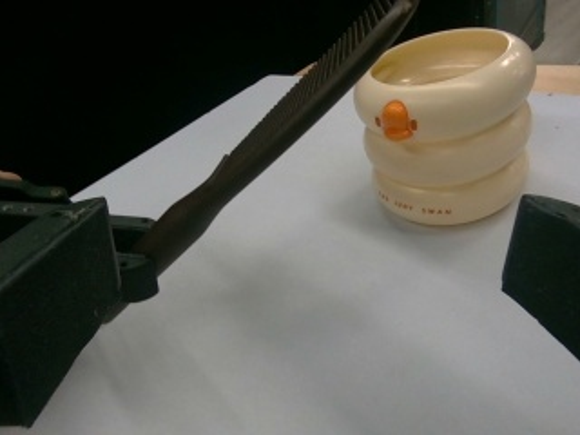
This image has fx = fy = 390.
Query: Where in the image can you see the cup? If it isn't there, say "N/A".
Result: (446,127)
